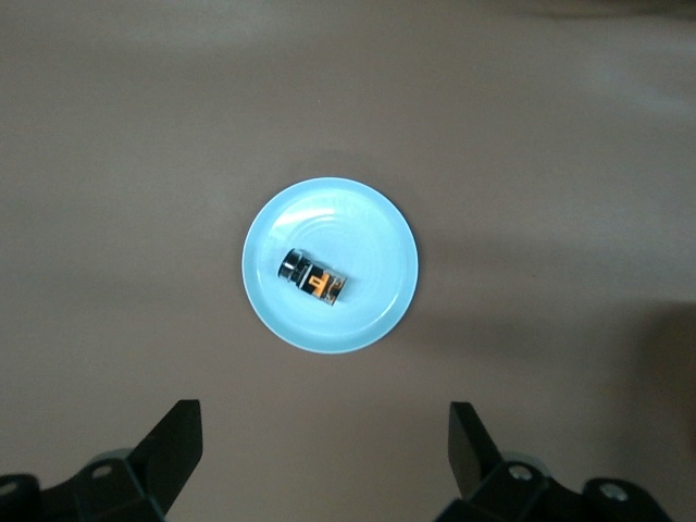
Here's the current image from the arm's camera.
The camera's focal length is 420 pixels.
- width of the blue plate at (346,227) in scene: 18.5 cm
